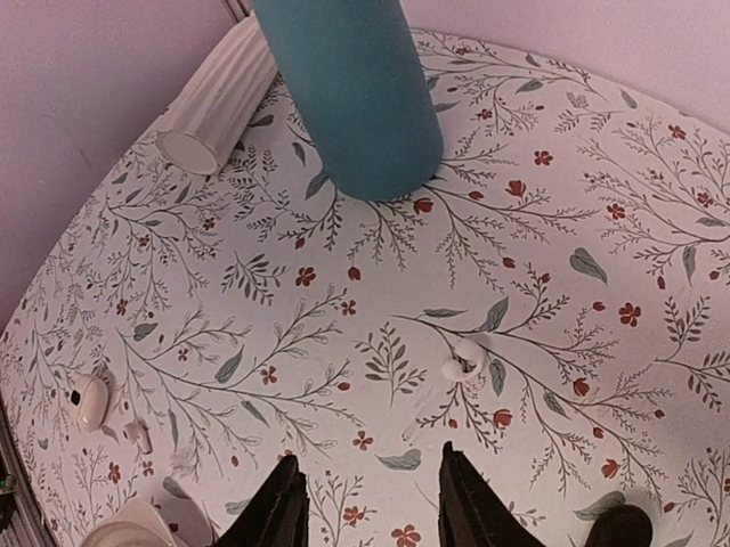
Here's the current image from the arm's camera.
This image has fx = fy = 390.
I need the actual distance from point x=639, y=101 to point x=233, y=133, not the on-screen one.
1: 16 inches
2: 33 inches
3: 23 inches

1

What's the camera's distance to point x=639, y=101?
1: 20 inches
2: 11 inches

2

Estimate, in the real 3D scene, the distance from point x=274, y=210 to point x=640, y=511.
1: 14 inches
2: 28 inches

1

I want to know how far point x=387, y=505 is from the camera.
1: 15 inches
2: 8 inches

2

